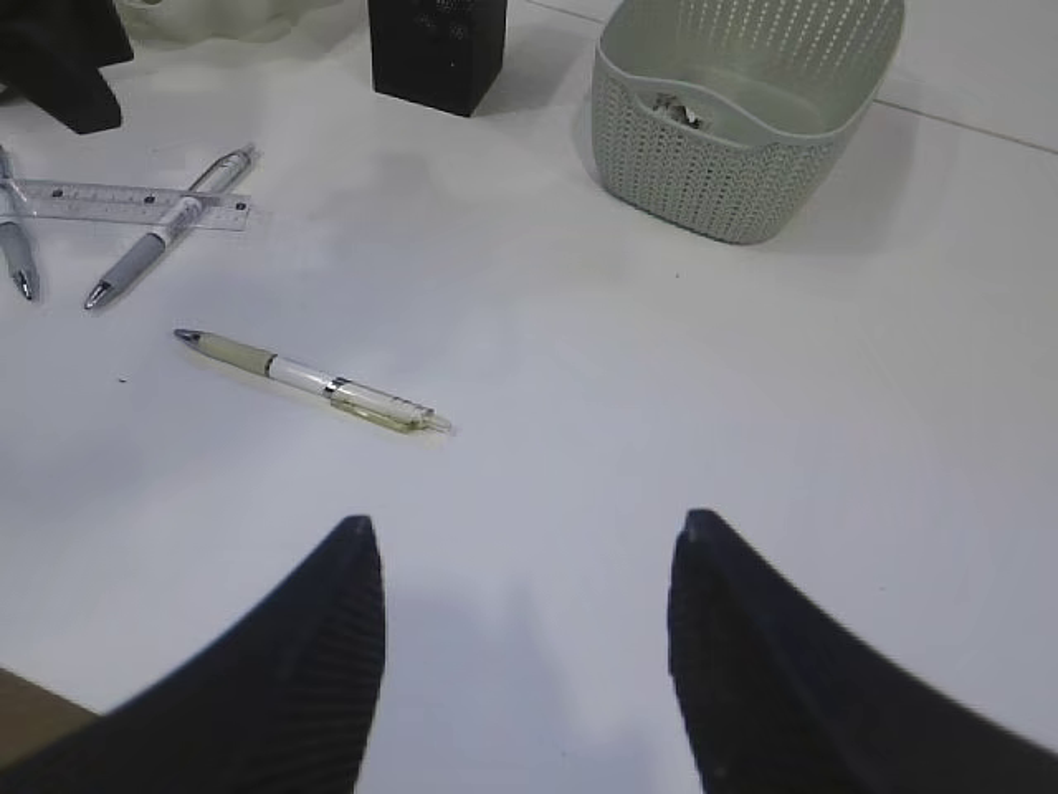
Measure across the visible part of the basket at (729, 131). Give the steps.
Real span ≈ 14.7 cm
Opposite edges: (592, 122), (858, 122)
Span in pixels = 858 - 592 = 266 px
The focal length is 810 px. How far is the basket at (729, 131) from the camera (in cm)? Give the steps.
Depth = focal length · real span / span in pixels = 810 · 14.7 / 266 = 44.8 cm
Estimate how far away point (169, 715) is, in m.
0.07
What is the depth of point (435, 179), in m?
0.51
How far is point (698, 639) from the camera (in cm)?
10.4
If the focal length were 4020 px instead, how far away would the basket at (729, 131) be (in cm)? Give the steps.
Depth = focal length · real span / span in pixels = 4020 · 14.7 / 266 = 222.2 cm
